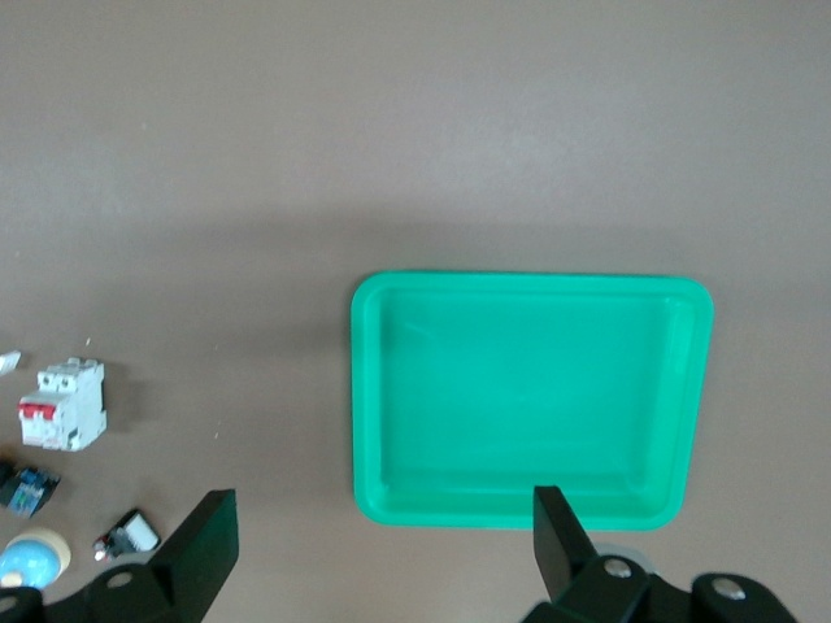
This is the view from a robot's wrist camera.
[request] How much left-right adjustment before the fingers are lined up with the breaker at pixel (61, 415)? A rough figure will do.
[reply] 31 cm left to line up with the breaker at pixel (61, 415).
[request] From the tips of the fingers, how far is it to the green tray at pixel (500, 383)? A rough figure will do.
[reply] approx 35 cm
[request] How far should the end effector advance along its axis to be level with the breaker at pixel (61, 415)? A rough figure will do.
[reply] 28 cm or so.
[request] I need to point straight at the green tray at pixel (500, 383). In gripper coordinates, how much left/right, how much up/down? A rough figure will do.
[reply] To center the green tray at pixel (500, 383) on the tool axis, the gripper moves 10 cm right and 5 cm down.
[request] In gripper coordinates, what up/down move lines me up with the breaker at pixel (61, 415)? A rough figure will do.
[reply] For the arm to point straight at the breaker at pixel (61, 415), its up/down shift in the end effector's frame is 7 cm down.
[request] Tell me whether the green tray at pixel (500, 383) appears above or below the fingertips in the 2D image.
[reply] The green tray at pixel (500, 383) appears above the fingertips in the 2D image.
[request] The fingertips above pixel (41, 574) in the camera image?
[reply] Yes.
